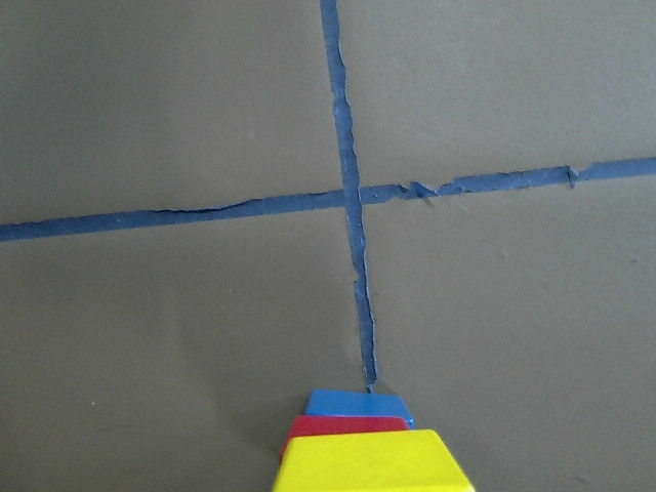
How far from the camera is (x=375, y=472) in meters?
0.14

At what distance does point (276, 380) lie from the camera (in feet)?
0.87

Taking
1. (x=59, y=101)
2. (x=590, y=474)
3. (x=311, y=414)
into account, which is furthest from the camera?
(x=59, y=101)

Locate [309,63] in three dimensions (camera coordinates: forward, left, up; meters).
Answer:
(0.283, 0.012, 0.110)

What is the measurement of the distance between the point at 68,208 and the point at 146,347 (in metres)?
0.09

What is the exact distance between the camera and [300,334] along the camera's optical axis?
0.27 meters

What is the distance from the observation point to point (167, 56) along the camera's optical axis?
285mm

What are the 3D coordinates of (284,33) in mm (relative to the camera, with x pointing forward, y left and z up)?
(285, 26, 129)

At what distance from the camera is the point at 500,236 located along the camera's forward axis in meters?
0.27

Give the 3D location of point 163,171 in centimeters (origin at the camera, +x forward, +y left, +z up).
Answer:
(27.8, 9.6, 4.5)

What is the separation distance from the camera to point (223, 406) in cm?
26.4

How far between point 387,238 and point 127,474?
0.638 feet

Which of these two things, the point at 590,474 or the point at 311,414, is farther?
the point at 590,474

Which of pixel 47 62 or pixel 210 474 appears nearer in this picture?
pixel 210 474

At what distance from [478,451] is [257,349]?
0.437 ft

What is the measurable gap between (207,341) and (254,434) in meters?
0.06

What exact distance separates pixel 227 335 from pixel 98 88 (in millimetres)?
166

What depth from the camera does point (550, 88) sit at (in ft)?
0.92

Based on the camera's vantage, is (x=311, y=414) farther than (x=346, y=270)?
No

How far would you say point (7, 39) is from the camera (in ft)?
0.94

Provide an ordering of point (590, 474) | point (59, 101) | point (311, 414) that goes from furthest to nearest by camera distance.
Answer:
point (59, 101), point (590, 474), point (311, 414)

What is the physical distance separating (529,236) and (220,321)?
181 mm

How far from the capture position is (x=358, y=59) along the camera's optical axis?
28.3 centimetres
